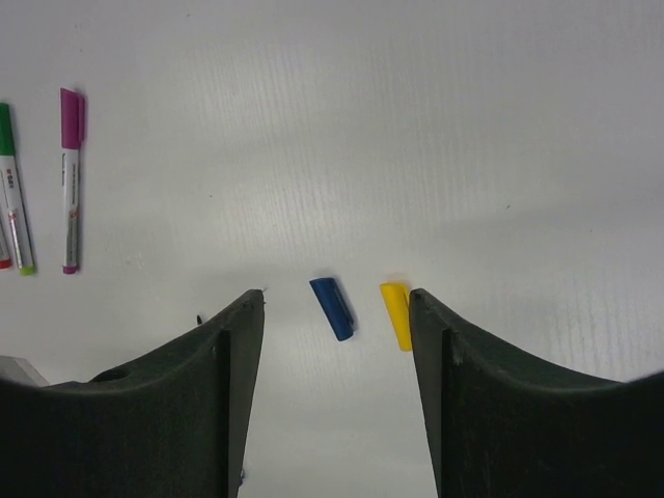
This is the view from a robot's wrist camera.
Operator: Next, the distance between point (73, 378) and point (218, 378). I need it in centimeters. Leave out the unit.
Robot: 34.6
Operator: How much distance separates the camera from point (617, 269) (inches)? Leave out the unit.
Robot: 7.9
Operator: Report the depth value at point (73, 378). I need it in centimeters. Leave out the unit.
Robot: 35.7
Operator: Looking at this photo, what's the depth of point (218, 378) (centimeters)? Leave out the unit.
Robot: 9.3
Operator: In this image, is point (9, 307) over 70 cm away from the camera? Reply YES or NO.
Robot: NO
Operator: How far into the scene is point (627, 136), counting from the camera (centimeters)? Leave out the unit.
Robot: 18.8
